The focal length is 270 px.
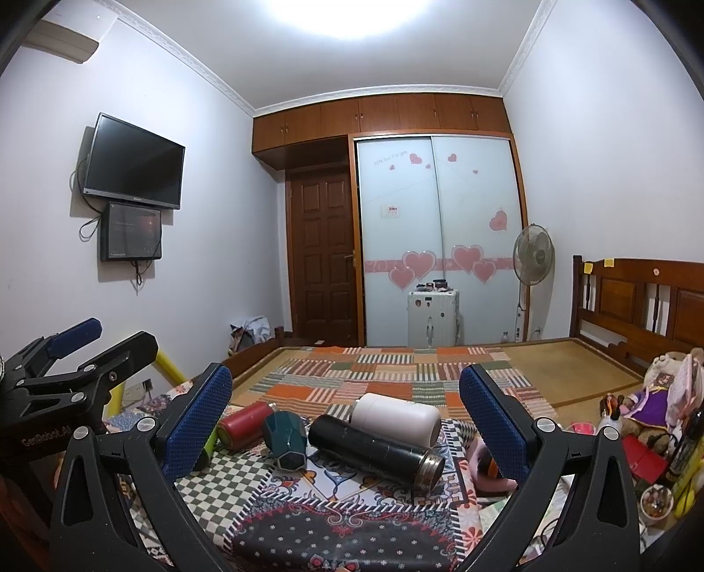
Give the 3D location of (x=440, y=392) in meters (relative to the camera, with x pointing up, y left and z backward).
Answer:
(-0.385, -0.365, -0.942)

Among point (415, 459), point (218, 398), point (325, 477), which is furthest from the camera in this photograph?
point (325, 477)

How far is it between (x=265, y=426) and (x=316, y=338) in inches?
109.33

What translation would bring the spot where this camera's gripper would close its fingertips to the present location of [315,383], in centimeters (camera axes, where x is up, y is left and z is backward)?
(-35.5, 12.3, -98.5)

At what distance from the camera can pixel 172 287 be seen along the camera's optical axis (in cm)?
147.9

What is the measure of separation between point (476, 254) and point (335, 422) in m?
2.141

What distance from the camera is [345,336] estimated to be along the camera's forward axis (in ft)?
10.000

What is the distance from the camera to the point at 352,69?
175.7cm

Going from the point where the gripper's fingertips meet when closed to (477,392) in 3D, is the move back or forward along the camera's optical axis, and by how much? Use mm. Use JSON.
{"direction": "back", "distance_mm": 37}

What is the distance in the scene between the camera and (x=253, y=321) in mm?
2173

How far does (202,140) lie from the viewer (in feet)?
5.397

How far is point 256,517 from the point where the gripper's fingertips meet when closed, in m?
0.292

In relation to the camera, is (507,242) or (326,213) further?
(326,213)

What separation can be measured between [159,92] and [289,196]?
2.035 m

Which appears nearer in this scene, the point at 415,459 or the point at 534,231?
the point at 415,459

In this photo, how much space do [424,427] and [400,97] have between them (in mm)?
2686

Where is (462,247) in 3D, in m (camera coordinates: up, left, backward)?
(0.376, -1.004, -2.148)

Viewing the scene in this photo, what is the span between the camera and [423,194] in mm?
2177

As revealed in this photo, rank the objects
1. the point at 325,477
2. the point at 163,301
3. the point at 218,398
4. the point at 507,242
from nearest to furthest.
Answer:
1. the point at 218,398
2. the point at 325,477
3. the point at 163,301
4. the point at 507,242

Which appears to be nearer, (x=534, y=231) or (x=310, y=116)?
(x=534, y=231)

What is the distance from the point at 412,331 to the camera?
77.54 inches

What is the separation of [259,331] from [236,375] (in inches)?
39.10

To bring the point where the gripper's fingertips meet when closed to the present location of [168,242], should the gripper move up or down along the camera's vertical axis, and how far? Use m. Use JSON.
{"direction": "up", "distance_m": 0.345}

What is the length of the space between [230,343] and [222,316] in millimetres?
242

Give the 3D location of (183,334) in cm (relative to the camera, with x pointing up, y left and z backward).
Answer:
(-28.0, 105.9, -155.8)

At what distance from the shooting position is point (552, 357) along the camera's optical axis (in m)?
1.062

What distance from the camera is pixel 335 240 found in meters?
2.966
